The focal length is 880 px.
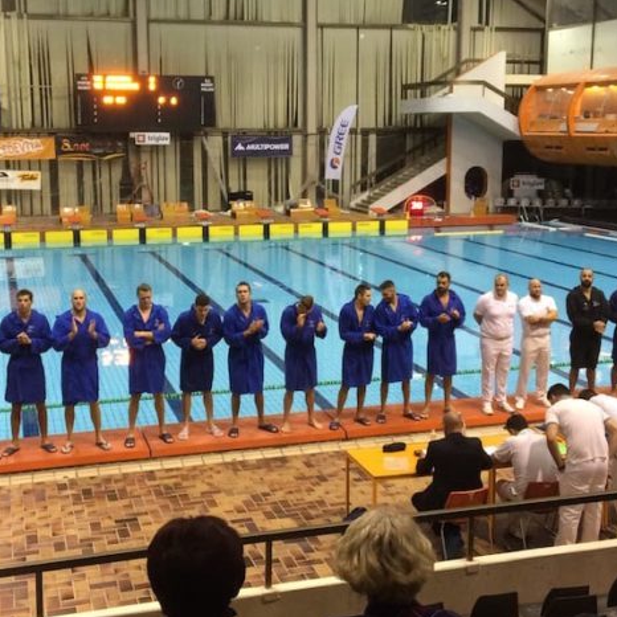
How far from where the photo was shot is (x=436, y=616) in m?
2.07

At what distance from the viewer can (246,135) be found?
986 inches

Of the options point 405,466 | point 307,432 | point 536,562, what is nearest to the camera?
point 536,562

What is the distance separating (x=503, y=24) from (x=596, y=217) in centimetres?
683

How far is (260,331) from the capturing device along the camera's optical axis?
301 inches

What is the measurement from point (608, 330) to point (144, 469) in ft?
23.6

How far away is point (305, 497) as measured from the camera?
6.77 metres

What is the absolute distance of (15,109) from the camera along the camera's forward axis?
75.8 ft

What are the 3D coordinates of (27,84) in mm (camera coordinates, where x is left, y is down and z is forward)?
(7579, -6044, 23145)

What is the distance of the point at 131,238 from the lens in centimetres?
2060

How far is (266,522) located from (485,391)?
323 cm

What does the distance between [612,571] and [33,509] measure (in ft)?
13.1

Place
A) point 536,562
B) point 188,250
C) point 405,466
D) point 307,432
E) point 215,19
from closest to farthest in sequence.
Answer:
point 536,562
point 405,466
point 307,432
point 188,250
point 215,19

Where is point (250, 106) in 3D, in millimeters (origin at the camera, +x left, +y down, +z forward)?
(1675, -5877, 25297)

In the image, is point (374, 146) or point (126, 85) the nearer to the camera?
point (126, 85)

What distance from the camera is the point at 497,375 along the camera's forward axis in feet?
28.4

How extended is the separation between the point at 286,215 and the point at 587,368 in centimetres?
1544

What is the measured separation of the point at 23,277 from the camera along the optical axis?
629 inches

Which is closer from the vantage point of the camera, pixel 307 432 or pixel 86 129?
pixel 307 432

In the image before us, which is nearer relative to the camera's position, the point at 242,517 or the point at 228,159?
the point at 242,517

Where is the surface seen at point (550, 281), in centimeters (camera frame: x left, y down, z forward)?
(-432, -49, 1593)

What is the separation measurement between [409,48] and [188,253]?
1166 centimetres

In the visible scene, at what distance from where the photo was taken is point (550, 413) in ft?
18.2
